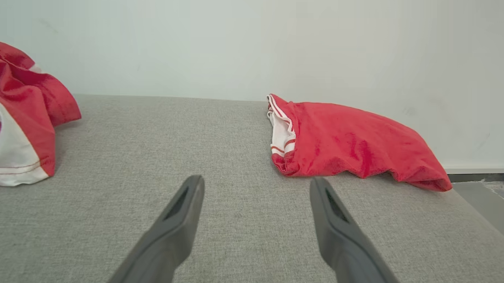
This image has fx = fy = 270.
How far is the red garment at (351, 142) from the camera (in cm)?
33.0
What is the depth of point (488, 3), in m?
0.63
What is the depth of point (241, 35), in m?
0.59
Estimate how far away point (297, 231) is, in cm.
22.9
